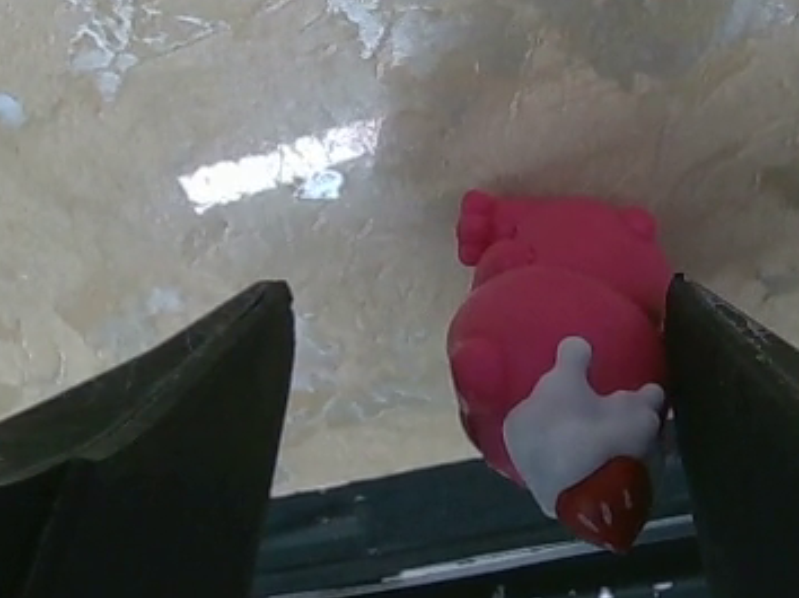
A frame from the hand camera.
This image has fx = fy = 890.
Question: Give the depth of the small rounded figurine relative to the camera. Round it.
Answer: 14 centimetres.

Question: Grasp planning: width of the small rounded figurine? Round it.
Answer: 3 centimetres.

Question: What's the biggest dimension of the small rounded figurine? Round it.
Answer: 5 centimetres.

